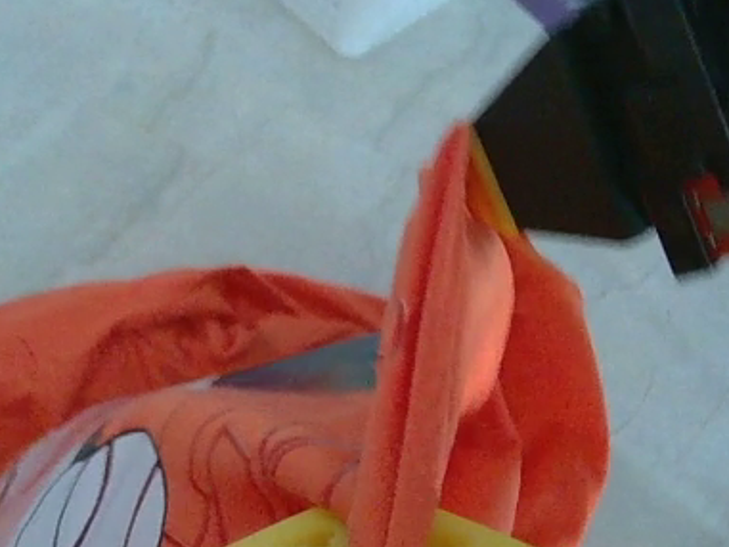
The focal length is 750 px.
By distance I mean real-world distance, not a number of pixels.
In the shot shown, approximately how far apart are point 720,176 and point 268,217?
0.958 feet

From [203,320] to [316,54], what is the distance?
0.717 feet

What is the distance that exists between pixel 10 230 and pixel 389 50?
0.900 feet

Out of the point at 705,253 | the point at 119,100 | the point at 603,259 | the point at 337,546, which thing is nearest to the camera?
the point at 337,546

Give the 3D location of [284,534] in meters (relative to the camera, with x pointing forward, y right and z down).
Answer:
(0.081, -0.009, 0.028)

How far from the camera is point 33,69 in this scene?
0.416 metres

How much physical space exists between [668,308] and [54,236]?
36.7 cm

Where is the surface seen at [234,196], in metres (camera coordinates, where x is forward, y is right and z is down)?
(0.418, -0.072, -0.043)

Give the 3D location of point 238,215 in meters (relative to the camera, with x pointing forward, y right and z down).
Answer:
(0.413, -0.069, -0.032)

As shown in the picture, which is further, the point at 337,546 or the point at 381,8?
the point at 381,8

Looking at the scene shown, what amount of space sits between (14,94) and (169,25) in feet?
0.350

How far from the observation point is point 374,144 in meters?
0.468

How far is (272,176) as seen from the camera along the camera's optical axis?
43.3 cm

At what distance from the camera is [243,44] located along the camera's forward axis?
0.475 metres

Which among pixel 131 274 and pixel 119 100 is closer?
pixel 131 274

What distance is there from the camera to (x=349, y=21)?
45.6 centimetres

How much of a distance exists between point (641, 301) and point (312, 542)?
17.15 inches

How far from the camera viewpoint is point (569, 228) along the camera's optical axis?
0.670 ft

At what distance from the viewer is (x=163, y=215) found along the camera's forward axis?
15.70 inches

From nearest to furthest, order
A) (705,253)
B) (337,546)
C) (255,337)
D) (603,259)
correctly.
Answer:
(337,546) < (705,253) < (255,337) < (603,259)

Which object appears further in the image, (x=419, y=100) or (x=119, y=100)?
(x=419, y=100)

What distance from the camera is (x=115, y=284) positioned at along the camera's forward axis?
14.00 inches

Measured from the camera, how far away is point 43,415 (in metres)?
0.315
